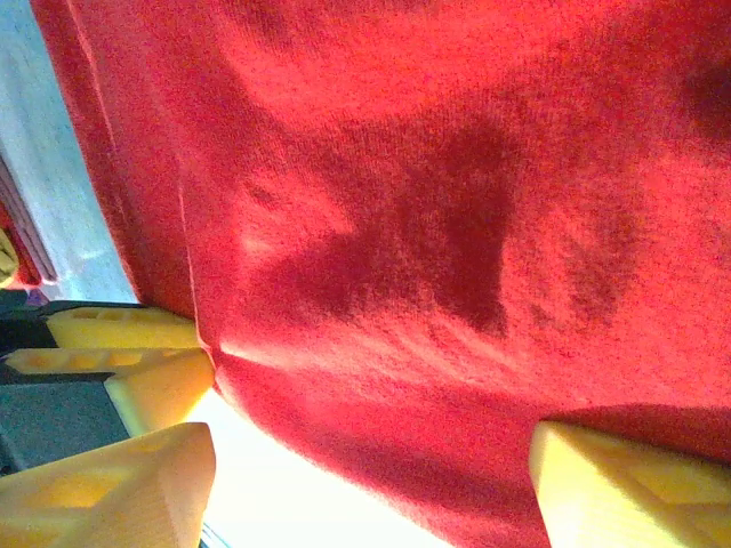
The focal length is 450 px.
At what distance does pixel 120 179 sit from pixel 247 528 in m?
0.238

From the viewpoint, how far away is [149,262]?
182 mm

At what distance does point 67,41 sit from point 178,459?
0.146 meters

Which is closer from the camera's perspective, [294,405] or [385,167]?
[385,167]

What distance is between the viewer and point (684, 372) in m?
0.067

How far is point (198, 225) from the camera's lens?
0.441ft

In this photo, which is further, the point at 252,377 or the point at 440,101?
the point at 252,377

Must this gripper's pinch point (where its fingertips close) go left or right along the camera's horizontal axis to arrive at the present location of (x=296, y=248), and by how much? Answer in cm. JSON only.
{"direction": "left", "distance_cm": 1.9}

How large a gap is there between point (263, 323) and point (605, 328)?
9.1cm

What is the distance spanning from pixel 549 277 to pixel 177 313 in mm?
167

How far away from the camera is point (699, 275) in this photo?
0.061 metres

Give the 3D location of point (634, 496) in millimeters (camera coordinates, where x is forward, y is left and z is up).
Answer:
(61, -37, -30)

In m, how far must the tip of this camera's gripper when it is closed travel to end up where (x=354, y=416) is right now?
0.031

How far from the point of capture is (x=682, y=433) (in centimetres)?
7.2

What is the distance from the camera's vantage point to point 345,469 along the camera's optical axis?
0.134 m

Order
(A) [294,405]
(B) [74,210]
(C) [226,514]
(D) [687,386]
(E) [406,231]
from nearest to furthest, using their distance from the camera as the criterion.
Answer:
(D) [687,386]
(E) [406,231]
(A) [294,405]
(B) [74,210]
(C) [226,514]

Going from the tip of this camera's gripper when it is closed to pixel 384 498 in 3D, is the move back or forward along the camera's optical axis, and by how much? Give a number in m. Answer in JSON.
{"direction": "forward", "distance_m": 0.034}

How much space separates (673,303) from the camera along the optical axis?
0.208ft

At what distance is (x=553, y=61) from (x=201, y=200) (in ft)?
0.331

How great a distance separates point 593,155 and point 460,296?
0.109 ft

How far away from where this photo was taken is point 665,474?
6.9cm

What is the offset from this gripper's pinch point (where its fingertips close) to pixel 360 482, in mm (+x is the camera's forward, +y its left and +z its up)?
(39, 3, -26)

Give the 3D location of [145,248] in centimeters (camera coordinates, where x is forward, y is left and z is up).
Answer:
(17.9, 8.9, 1.2)

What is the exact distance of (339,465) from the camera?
5.34 inches

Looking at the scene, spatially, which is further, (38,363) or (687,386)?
(38,363)

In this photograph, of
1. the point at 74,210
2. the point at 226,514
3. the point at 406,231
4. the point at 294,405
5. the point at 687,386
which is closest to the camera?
the point at 687,386

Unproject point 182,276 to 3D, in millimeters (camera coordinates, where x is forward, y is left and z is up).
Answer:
(171, 71, 1)
